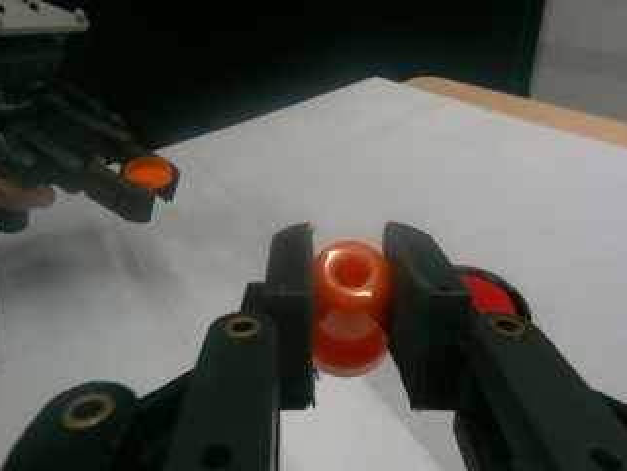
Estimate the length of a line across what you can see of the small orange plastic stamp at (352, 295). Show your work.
Actual size ≈ 3.0 cm
Edge pixels: (350, 376), (354, 242)
Size in pixels = √((354 - 350)² + (376 - 242)²) = 134 px
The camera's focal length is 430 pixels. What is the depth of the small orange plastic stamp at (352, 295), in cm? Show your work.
Distance from the camera = focal length × actual size / size in pixels = 430 × 3.0 / 134 = 9.6 cm
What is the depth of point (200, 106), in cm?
71.1
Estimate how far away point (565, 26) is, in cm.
148.7
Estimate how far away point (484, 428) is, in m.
0.064
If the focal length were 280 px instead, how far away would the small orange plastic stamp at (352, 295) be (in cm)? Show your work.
Distance from the camera = focal length × actual size / size in pixels = 280 × 3.0 / 134 = 6.3 cm
